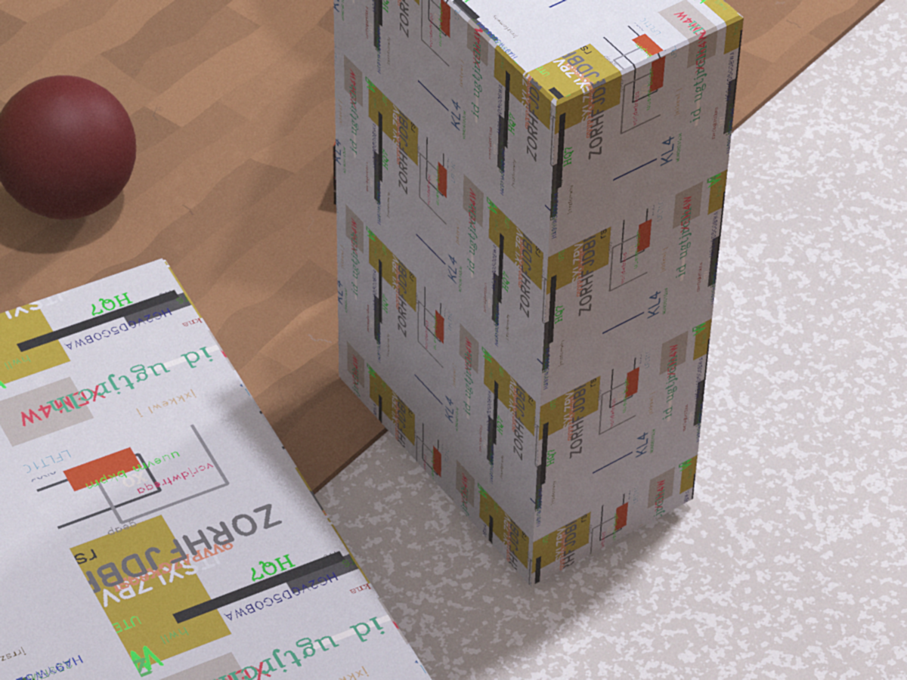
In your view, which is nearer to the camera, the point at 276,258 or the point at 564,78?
the point at 564,78

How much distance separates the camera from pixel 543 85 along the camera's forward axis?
0.793 m

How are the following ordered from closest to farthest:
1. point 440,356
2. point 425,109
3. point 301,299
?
point 425,109 → point 440,356 → point 301,299

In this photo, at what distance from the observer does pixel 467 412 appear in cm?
90.8

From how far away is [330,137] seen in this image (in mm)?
1048

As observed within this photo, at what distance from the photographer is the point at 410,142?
2.840 feet

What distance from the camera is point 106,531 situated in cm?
91.0

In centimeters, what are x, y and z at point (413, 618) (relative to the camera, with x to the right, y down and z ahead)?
(-1.1, 7.8, 91.7)

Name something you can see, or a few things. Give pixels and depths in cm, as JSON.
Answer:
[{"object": "ball", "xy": [65, 147], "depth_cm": 98.8}]

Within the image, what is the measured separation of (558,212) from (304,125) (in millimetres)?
248

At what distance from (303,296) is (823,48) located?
20.4cm

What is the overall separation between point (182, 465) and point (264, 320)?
0.079m

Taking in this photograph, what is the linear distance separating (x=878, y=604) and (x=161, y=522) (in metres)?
0.202

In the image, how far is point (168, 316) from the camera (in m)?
0.967

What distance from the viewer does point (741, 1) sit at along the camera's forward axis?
109.6cm

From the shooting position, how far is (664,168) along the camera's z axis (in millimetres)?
833

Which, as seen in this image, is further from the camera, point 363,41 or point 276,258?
point 276,258

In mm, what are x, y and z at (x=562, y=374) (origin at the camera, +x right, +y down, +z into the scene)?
(29, 9, 863)
